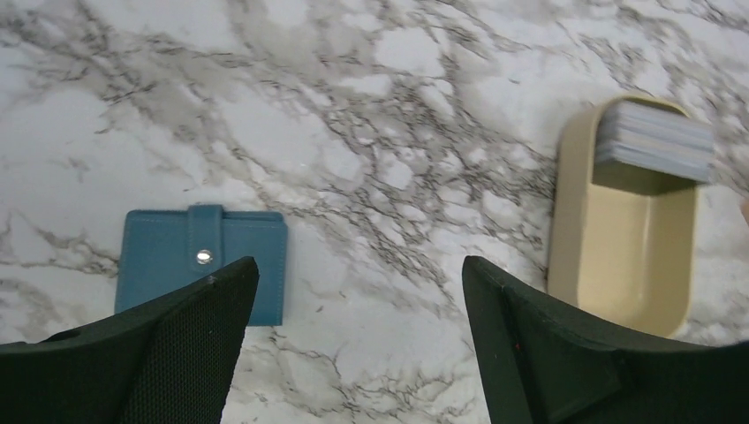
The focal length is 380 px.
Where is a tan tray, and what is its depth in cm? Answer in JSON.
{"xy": [618, 256], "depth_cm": 32.7}
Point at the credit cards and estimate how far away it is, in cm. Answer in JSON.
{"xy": [654, 142], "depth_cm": 27.2}
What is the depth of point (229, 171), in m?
0.27
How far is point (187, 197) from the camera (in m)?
0.27
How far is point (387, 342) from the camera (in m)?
0.29
